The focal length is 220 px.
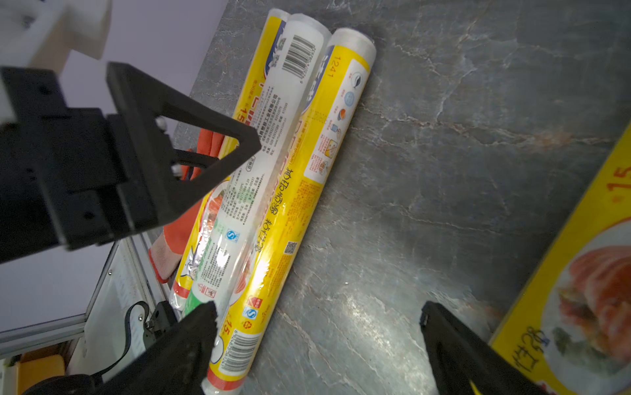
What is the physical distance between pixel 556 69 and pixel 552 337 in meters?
0.135

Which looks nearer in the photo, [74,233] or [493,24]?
[74,233]

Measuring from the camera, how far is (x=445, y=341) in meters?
0.082

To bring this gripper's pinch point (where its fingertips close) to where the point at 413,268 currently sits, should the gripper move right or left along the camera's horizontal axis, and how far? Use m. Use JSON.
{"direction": "right", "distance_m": 0.067}

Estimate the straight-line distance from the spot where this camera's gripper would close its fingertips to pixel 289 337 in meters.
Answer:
0.130

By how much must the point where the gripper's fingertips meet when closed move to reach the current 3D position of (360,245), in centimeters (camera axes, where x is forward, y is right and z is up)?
(8.1, 3.5, 1.2)

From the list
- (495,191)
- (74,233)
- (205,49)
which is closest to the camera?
(74,233)

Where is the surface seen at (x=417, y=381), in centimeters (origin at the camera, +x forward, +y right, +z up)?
(14.5, 6.7, -11.5)

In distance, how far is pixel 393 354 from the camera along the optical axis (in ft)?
0.506

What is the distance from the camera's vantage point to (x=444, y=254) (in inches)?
5.74

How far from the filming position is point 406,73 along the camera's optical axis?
175mm

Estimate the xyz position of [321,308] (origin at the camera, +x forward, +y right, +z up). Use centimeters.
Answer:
(18.7, 0.5, -9.1)

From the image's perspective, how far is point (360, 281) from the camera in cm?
17.3

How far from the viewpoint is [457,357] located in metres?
0.076

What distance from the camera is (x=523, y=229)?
0.417ft

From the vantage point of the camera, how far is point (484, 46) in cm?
14.9

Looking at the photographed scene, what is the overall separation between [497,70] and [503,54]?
0.034 feet

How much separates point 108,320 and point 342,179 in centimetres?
51.5

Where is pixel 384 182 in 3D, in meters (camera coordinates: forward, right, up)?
(0.173, 0.053, 0.008)

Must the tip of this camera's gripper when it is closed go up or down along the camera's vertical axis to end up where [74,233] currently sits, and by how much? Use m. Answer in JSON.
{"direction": "up", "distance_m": 0.038}

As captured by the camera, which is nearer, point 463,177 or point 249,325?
point 463,177

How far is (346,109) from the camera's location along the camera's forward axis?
169mm

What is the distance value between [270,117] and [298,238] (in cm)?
9.4

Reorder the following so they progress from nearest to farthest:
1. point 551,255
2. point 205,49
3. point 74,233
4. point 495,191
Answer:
point 74,233 → point 551,255 → point 495,191 → point 205,49

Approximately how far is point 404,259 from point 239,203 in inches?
5.37

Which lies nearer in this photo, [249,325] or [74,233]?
[74,233]

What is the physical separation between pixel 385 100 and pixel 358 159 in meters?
0.049
